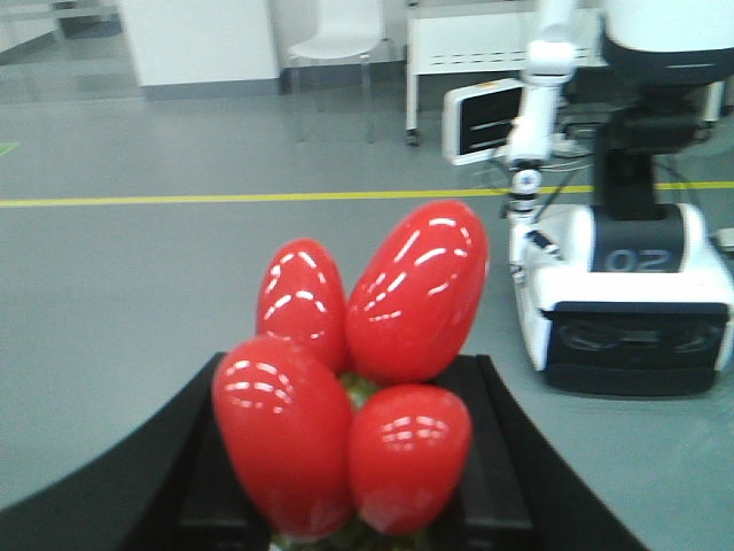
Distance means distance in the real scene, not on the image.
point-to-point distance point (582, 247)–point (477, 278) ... 1.39 m
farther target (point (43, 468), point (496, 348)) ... Point (496, 348)
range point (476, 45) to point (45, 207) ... 2.31 m
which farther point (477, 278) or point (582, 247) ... Point (582, 247)
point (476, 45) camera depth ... 2.77 m
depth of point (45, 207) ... 2.91 m
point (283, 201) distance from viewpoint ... 2.63 m
